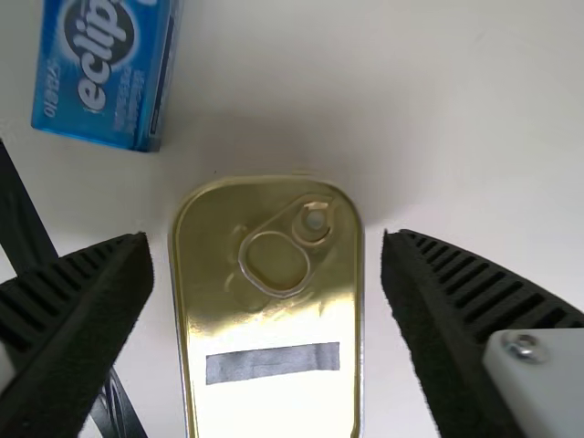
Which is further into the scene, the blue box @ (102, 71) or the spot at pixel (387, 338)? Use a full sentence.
Of the blue box @ (102, 71) and the spot at pixel (387, 338), the more distant from the viewpoint is the spot at pixel (387, 338).
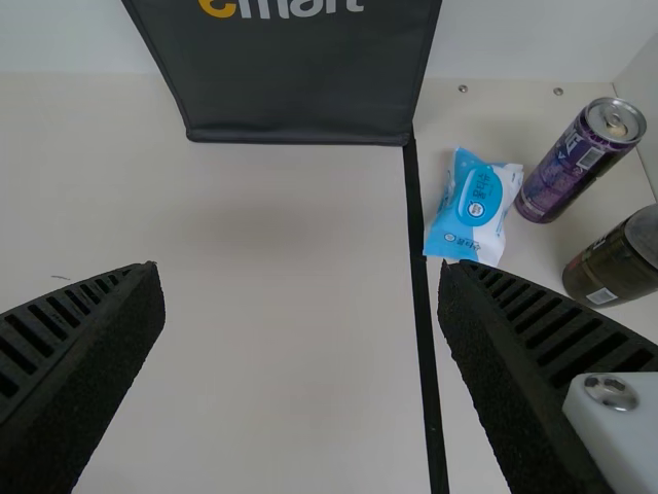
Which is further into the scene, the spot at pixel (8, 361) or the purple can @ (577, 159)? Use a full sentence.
Of the spot at pixel (8, 361) and the purple can @ (577, 159), the more distant from the viewpoint is the purple can @ (577, 159).
